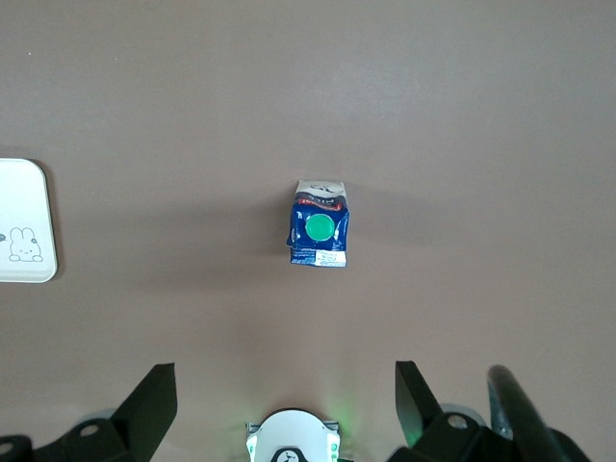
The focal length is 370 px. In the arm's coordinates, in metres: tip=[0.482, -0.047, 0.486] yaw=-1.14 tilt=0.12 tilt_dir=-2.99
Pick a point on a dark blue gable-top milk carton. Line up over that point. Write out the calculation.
Dark blue gable-top milk carton: pixel (320, 214)
Where the gripper would land: (306, 226)
Offset right in the image: about 0.017 m
Offset up in the image: about 0.014 m
Image right, in the arm's axes = (cos(yaw), sin(yaw)) = (cos(-1.14), sin(-1.14)) = (0.418, -0.909)
Image up, in the arm's axes = (-sin(yaw), cos(yaw)) = (0.909, 0.418)
Move = offset right * image right + offset up * image up = 0.017 * (0.418, -0.909) + 0.014 * (0.909, 0.418) = (0.020, -0.010) m
Target = tip + move = (0.482, -0.047) + (0.020, -0.010) = (0.502, -0.057) m
Distance to move = sqrt(0.020^2 + (-0.010)^2) = 0.022 m
Lined up before the move (within 0.02 m)? 0.022 >= 0.02, so no
